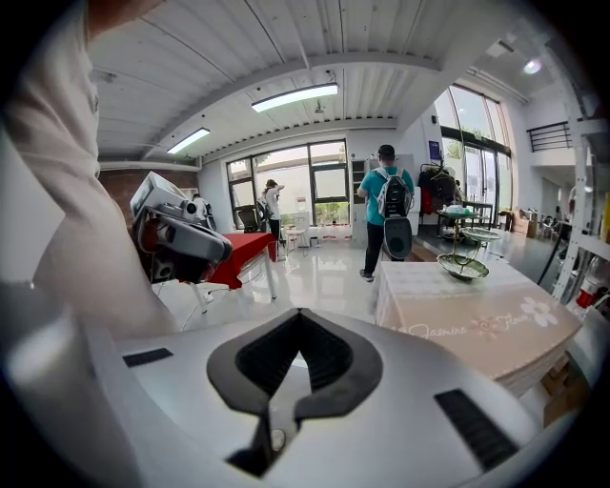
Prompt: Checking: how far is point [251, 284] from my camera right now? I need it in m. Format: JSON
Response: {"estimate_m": 1.98}

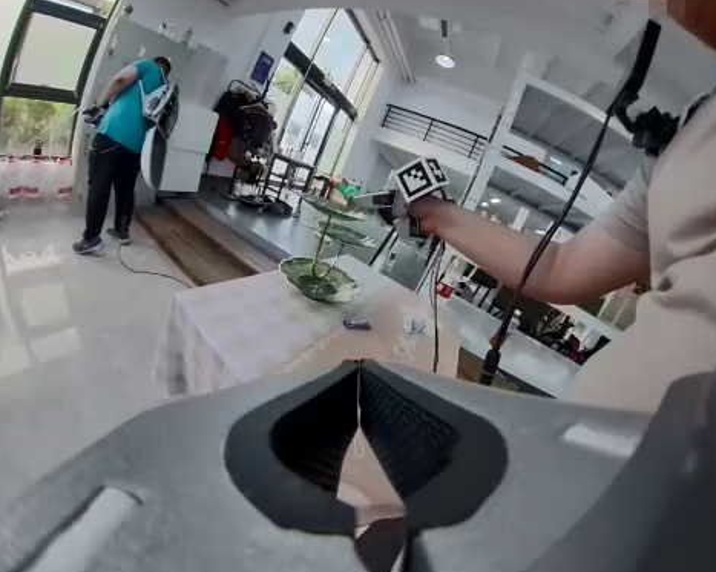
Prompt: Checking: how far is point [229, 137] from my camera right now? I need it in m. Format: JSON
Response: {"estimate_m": 2.34}

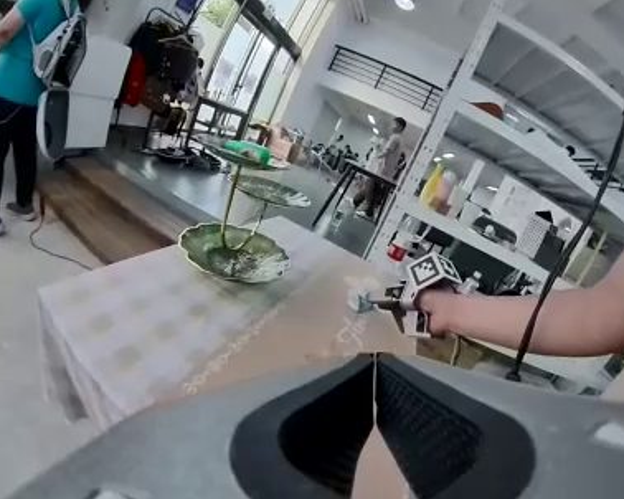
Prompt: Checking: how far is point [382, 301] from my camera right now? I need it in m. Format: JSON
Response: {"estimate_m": 0.51}

